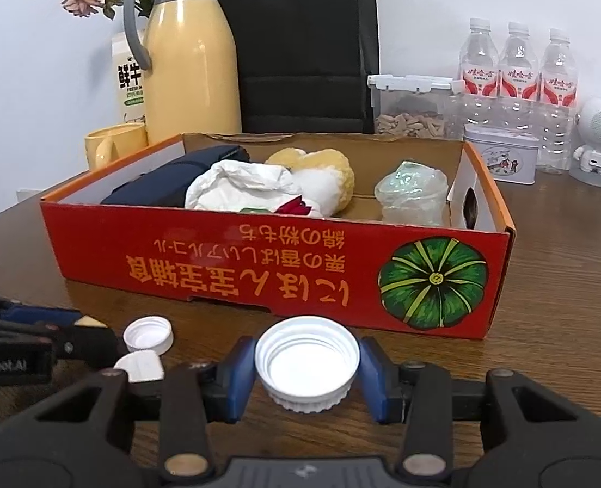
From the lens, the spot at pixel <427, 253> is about 7.8 in away.
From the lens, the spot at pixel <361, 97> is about 21.1 in away.
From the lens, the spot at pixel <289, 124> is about 23.5 in away.
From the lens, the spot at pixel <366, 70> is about 21.0 in away.
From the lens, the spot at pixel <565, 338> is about 8.2 in away.
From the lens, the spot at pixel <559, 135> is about 19.6 in away.
